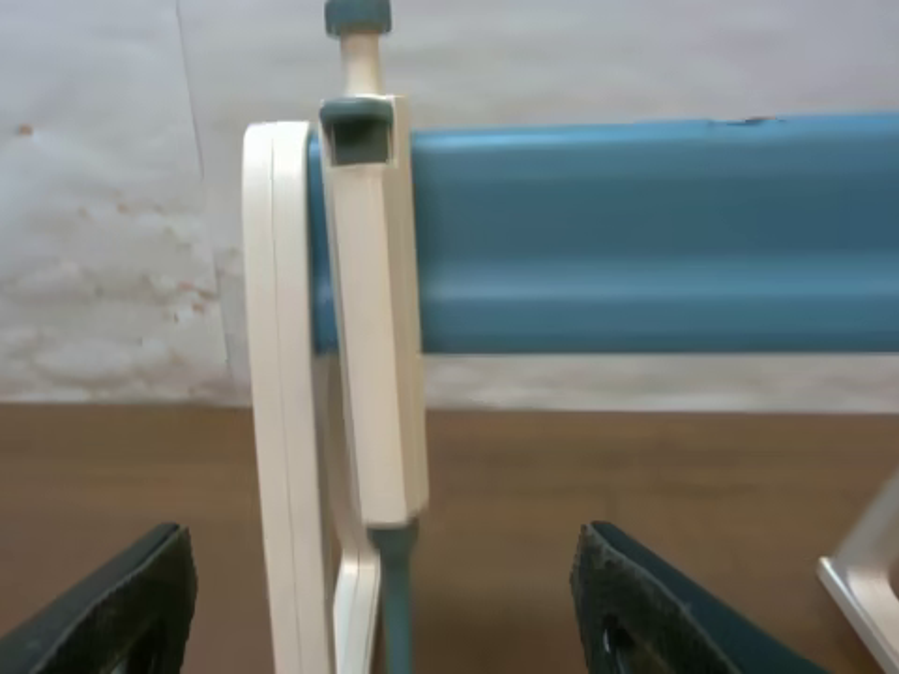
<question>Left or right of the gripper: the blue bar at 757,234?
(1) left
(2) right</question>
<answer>(2)</answer>
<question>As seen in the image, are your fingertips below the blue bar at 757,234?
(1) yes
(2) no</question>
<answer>(1)</answer>
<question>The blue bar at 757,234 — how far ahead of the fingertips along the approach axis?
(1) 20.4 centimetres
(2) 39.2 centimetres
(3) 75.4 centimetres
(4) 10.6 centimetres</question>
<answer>(4)</answer>
